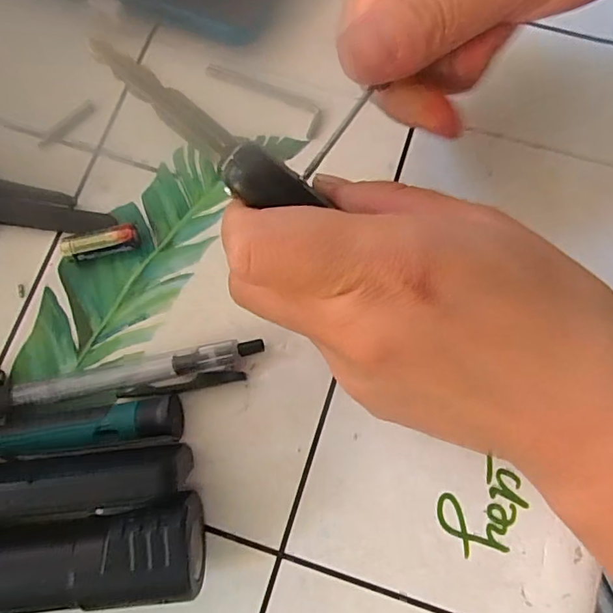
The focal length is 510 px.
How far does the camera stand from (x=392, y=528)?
6.98 inches

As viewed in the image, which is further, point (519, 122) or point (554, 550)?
point (519, 122)

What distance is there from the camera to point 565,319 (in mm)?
127

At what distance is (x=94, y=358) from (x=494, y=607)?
164 millimetres

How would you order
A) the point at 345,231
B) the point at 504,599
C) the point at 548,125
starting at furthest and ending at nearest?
1. the point at 548,125
2. the point at 504,599
3. the point at 345,231

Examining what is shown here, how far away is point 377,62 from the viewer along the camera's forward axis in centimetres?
13.3

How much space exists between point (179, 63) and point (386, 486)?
19.0cm

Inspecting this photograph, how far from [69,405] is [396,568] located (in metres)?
0.127

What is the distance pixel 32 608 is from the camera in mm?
154

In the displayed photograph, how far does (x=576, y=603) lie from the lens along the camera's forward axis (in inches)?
6.62

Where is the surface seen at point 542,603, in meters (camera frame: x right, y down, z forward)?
(0.078, 0.098, 0.170)

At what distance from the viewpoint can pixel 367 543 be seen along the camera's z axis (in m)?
0.176

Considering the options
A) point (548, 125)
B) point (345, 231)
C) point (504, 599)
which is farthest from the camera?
point (548, 125)

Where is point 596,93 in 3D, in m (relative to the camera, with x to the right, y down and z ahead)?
(0.120, -0.088, 0.211)

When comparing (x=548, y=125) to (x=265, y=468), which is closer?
(x=265, y=468)

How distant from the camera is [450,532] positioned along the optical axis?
176 millimetres

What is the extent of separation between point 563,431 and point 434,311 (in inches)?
1.93

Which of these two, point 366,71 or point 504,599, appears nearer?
point 366,71

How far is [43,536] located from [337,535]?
93 mm

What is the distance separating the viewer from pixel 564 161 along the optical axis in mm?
205

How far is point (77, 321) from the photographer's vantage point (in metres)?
0.196

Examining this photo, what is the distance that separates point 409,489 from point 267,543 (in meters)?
0.053

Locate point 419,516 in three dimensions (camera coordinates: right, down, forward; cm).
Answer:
(3.9, 7.3, 17.8)
